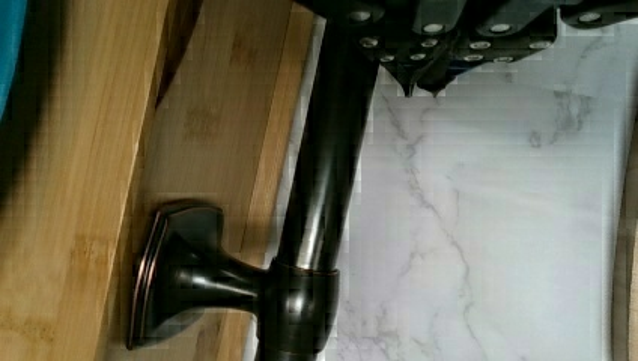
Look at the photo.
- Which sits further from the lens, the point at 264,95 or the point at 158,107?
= point at 264,95
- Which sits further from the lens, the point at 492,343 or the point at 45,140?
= point at 492,343
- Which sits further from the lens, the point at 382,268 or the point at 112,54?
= point at 382,268
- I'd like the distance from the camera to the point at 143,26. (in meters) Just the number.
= 0.121
